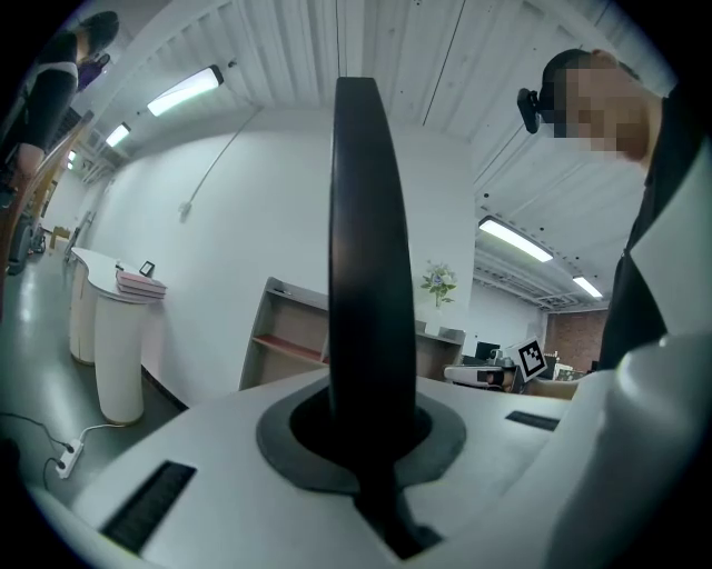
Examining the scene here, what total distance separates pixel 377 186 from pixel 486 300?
4666mm

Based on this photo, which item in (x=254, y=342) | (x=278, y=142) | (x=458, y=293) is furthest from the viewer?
(x=278, y=142)

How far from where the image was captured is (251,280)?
0.809 metres

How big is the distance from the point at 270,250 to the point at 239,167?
31.31 inches

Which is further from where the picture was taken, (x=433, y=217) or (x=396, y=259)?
(x=433, y=217)

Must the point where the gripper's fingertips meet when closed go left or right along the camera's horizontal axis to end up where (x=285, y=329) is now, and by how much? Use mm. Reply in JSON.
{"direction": "left", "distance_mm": 344}

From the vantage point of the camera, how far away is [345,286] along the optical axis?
0.189ft

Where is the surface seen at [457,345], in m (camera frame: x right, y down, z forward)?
(0.454, 0.271, 0.652)

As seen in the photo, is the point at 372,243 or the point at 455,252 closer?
the point at 372,243

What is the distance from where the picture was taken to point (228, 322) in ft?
2.518

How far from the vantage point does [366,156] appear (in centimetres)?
6.7

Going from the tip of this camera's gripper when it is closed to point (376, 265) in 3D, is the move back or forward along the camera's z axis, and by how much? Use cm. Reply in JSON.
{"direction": "back", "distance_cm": 5.0}

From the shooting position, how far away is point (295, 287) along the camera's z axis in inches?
30.82

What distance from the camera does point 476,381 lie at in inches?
9.00

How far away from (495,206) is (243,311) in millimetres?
2669

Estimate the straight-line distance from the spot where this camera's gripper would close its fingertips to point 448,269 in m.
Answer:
0.681

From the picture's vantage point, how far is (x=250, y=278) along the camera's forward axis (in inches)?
31.90

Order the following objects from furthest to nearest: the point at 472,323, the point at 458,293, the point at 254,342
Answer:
the point at 472,323 > the point at 458,293 > the point at 254,342

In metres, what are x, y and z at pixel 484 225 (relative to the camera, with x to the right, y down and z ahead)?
(1.315, -0.602, 1.411)

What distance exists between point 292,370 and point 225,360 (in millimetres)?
400

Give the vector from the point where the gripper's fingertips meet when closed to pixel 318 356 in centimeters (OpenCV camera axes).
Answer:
(-16.5, 25.9, 57.5)

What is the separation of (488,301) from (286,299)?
448.6 centimetres

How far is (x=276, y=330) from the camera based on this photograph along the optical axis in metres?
0.758

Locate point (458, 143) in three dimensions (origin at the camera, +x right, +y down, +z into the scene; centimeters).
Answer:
(88.3, -119.6, 104.4)

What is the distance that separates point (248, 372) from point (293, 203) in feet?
2.998

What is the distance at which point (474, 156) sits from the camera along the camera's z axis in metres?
1.155
